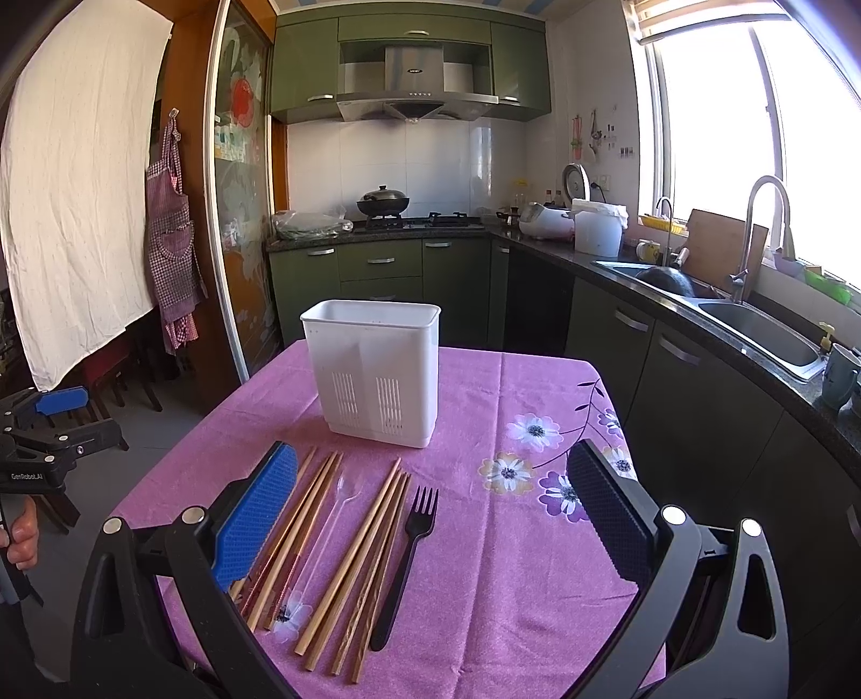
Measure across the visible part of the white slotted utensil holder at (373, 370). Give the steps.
Actual size ≈ 16.7 cm
Edges: (366, 439), (370, 298)
Apparent size = √((370 − 366)² + (439 − 298)²) = 141 px
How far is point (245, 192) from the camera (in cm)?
134.0
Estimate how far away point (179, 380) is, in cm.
182.7
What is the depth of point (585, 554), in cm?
23.6
